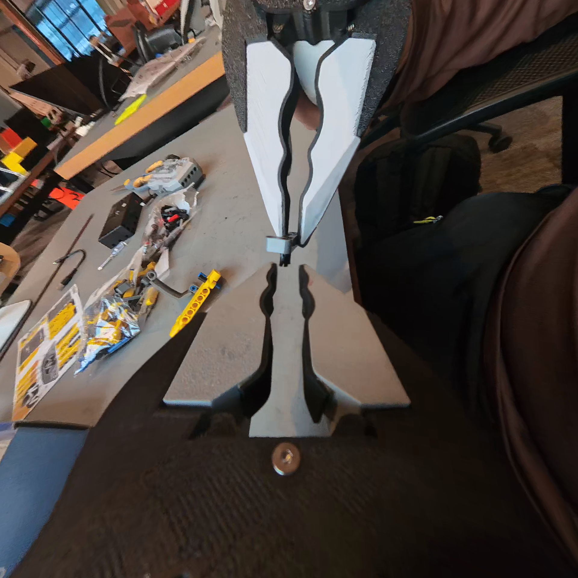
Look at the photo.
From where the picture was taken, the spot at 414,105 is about 10 inches away.
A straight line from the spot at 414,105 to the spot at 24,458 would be 18 inches long.
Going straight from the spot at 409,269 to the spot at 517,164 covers 42 inches.
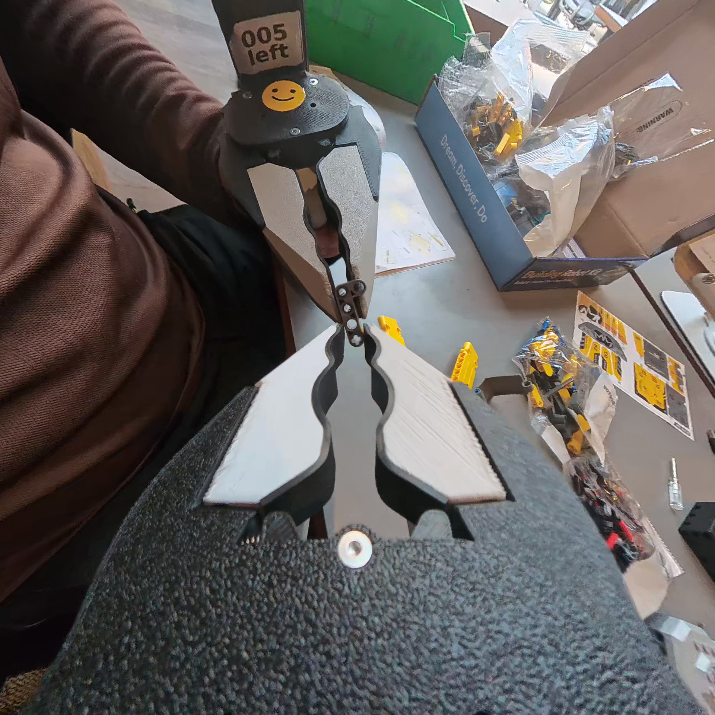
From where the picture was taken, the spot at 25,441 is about 6 inches away.
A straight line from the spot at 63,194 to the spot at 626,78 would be 29 inches long.
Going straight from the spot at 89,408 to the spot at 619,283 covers 26 inches.
